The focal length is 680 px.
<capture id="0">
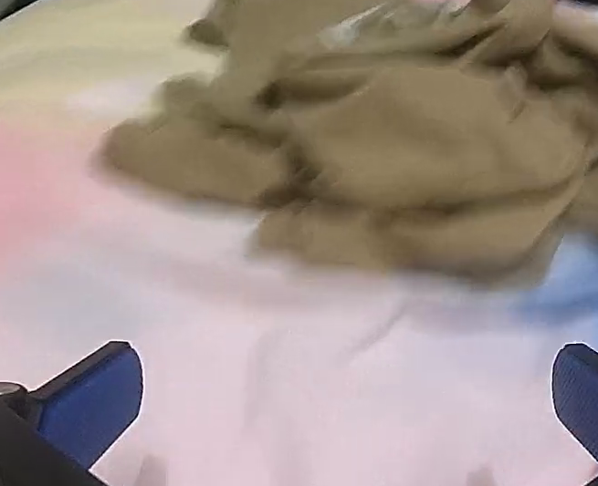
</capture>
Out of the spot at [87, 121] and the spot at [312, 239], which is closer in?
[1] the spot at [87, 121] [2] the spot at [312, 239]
2
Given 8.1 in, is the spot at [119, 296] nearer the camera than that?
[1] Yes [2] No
2
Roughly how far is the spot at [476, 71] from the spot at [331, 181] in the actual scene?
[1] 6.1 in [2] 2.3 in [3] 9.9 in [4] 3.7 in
4
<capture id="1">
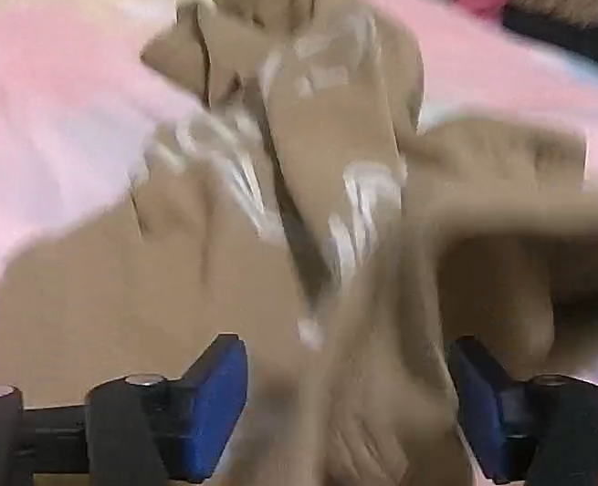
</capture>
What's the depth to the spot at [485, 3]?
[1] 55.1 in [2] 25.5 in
1
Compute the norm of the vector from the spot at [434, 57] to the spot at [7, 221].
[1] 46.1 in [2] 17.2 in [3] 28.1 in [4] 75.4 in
2
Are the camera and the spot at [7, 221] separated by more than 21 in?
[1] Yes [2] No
2
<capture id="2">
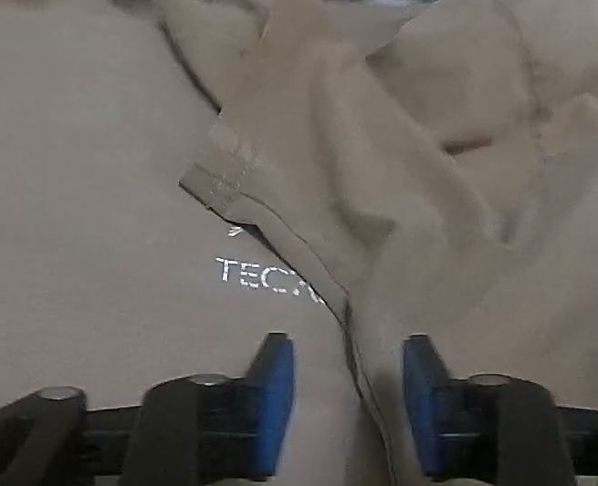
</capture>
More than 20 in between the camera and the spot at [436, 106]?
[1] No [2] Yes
1
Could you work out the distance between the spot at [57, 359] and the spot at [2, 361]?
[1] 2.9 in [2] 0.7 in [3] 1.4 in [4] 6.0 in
2
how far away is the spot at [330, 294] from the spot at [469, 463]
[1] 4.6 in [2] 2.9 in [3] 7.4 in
1
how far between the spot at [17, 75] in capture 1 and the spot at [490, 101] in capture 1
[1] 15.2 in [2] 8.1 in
1
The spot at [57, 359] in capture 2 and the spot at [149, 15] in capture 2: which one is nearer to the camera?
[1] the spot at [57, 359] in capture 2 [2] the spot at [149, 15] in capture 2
1
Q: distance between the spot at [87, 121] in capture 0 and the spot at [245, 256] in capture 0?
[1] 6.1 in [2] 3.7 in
1
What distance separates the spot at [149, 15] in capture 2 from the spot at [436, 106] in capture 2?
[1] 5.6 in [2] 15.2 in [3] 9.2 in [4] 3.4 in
1
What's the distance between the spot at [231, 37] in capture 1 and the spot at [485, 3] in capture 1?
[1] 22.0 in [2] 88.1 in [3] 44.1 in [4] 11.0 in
3
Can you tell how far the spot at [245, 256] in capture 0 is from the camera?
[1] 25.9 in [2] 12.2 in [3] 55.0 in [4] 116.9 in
2
